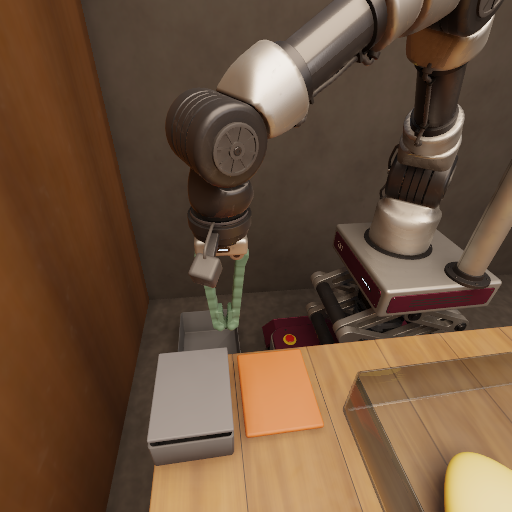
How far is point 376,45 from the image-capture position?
0.988 feet

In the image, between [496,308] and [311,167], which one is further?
[496,308]

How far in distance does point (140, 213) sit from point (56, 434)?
2.933 ft

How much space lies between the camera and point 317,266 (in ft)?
5.432

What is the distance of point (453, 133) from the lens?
1.687ft

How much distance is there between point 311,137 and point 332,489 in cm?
118.4

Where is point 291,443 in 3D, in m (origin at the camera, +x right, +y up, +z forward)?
(0.047, -0.250, 0.396)

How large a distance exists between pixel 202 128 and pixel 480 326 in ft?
6.092

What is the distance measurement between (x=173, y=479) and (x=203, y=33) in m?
1.194

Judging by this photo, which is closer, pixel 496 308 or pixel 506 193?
pixel 506 193

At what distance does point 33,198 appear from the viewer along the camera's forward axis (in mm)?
607

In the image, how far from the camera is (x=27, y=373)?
0.558 meters

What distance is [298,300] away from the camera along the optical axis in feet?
5.448

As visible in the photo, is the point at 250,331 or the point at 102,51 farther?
the point at 250,331

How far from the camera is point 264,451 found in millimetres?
387

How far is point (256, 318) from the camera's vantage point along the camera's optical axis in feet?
5.047

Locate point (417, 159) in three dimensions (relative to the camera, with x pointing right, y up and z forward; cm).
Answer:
(31.7, 19.0, 58.4)

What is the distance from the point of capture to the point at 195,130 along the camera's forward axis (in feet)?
0.760

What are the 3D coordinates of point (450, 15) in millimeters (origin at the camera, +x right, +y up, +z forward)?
(210, 260, 321)

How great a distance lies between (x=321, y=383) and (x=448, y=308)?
40.7 centimetres

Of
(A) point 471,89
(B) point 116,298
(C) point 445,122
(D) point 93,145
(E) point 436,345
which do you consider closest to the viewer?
(C) point 445,122

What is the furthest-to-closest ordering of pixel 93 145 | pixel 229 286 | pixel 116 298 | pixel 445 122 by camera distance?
pixel 229 286 → pixel 116 298 → pixel 93 145 → pixel 445 122

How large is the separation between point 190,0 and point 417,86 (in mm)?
853
